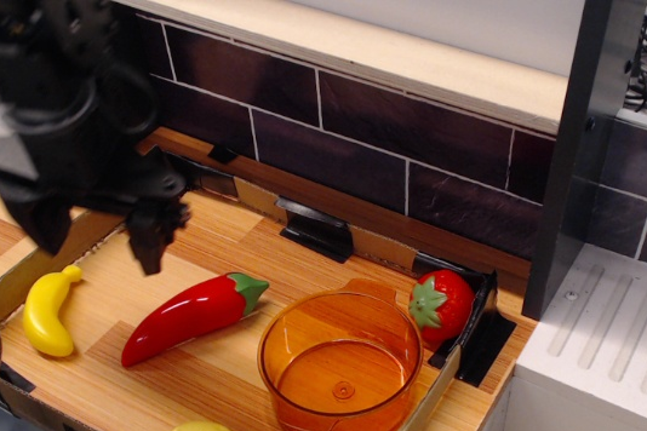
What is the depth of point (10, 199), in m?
0.357
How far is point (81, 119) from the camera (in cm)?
30.9
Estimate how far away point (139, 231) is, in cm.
36.0
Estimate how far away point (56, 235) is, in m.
0.396
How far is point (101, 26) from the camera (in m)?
0.311
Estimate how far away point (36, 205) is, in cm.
37.1
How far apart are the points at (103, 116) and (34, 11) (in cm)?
8.4
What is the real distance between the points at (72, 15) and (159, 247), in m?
0.124
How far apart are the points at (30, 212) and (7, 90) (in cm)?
8.9
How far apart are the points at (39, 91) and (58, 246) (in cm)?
12.9
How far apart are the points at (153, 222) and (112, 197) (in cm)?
2.7
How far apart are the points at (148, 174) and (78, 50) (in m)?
0.072
